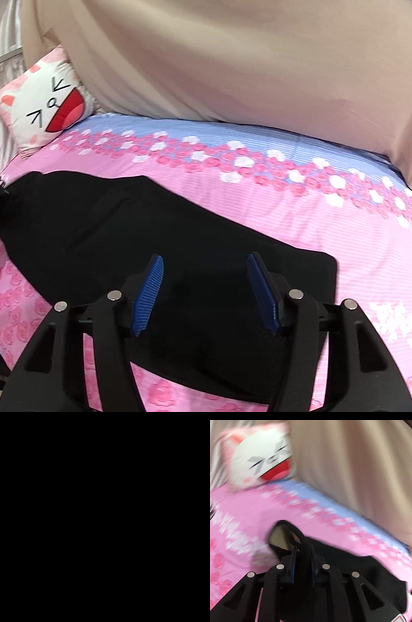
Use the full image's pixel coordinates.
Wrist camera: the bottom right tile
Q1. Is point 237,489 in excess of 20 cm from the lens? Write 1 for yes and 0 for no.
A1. 1

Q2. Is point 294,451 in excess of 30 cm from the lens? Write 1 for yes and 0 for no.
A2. 1

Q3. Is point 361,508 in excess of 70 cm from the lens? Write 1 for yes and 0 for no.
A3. 0

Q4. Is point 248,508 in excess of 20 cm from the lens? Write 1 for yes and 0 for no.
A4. 1

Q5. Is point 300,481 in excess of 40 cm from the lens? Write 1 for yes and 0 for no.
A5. 1

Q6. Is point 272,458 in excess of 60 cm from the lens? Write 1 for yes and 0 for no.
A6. 0

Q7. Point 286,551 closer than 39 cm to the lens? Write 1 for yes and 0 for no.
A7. 1

